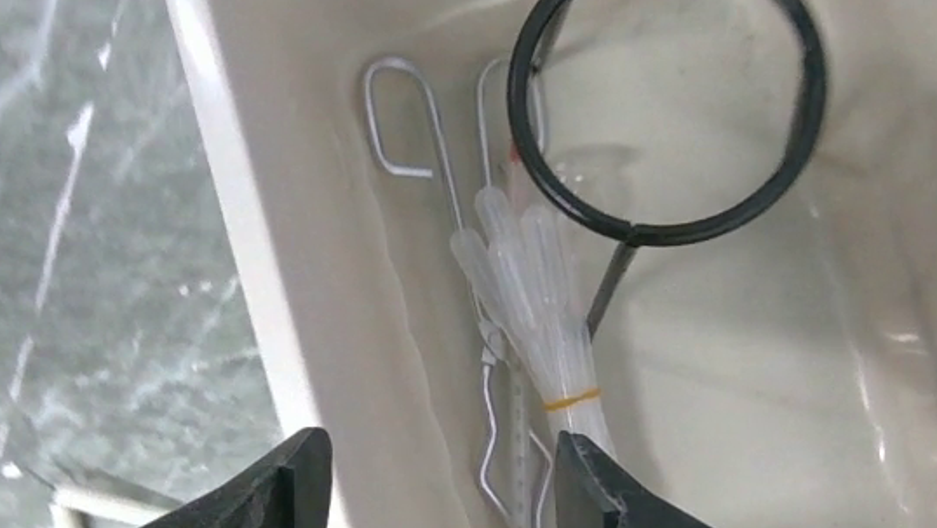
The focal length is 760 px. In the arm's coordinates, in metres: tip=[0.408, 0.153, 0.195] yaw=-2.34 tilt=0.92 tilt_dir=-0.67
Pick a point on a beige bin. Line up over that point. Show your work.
Beige bin: pixel (896, 366)
Spot straight below the gripper: (512, 415)
Offset right in the image ≈ 0.154 m
Offset up in the image ≈ 0.021 m
Image right, in the arm's axes = (cos(yaw), sin(yaw)) = (cos(-2.34), sin(-2.34)) = (-0.696, -0.718)
Image up, in the arm's axes = (-sin(yaw), cos(yaw)) = (0.718, -0.696)
Move = offset right × image right + offset up × image up = 0.154 × (-0.696, -0.718) + 0.021 × (0.718, -0.696) = (-0.092, -0.125) m
New position = tip + move = (0.408, 0.153) + (-0.092, -0.125) = (0.316, 0.028) m
Length of the move = √((-0.092)² + (-0.125)²) = 0.155 m
Lined up to begin with (within 0.02 m)? 0.155 ≥ 0.02, so no
